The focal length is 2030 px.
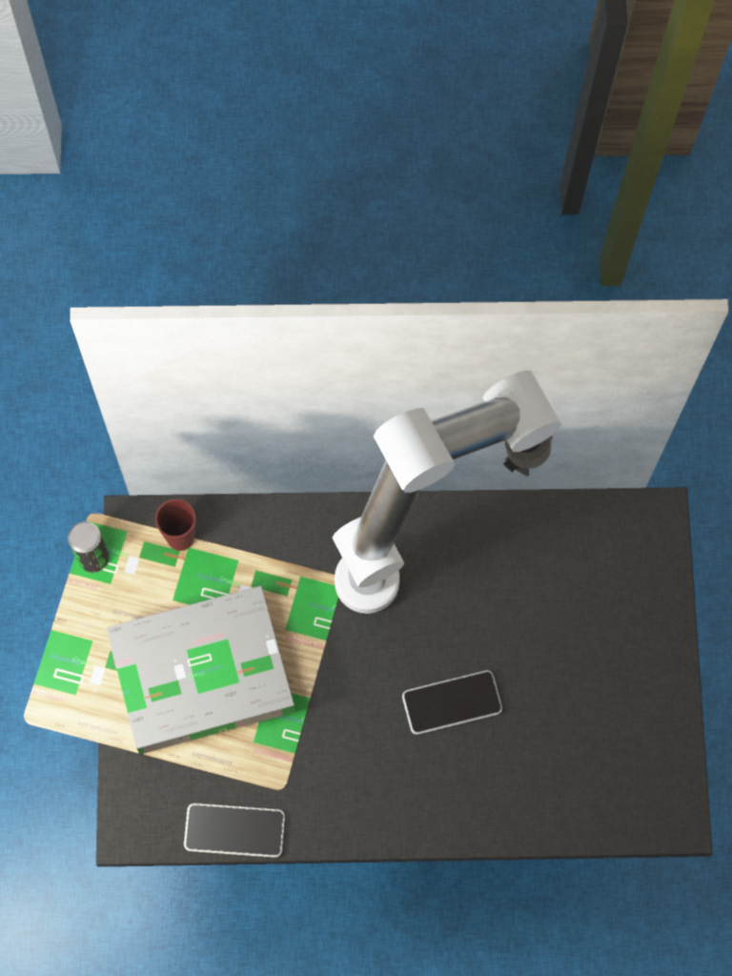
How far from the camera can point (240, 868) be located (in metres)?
3.922

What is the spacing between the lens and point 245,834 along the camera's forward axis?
327.8 centimetres

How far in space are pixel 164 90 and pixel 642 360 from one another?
1.558 m

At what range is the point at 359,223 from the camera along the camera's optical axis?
4.338 metres

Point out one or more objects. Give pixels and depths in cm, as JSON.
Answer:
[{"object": "can", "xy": [88, 546], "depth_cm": 329.0}, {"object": "box", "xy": [200, 670], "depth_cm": 330.8}]

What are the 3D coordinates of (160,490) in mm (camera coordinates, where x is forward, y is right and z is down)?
(3966, -402, 5)

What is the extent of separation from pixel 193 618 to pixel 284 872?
801 mm

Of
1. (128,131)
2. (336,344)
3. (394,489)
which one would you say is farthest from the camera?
(128,131)

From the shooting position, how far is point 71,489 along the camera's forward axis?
4.151 meters

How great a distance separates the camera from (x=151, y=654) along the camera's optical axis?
130.52 inches

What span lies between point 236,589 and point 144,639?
186mm

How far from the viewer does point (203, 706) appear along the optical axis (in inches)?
129.52

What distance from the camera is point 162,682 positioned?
3301mm

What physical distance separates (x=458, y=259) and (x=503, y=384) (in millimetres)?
1431

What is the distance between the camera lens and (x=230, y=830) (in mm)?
3280

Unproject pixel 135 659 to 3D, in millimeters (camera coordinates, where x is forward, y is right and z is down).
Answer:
(3313, -376, 280)

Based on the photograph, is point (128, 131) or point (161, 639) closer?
point (161, 639)

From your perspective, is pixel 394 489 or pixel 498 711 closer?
pixel 394 489
